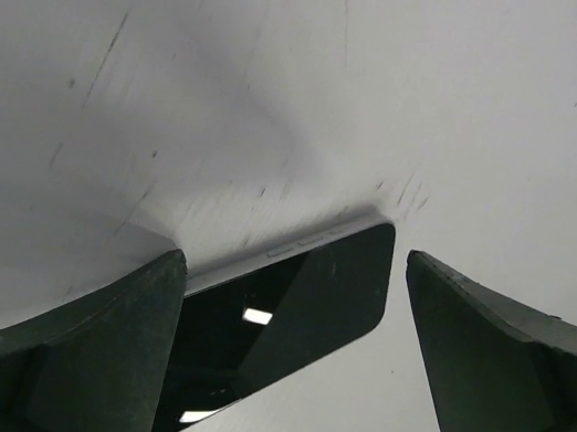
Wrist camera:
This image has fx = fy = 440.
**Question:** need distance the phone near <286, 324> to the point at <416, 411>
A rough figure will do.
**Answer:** 23cm

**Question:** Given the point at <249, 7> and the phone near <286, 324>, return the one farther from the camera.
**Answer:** the phone near <286, 324>

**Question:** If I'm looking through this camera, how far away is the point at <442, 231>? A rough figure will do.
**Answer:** 25cm

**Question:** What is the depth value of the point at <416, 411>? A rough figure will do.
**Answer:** 36cm

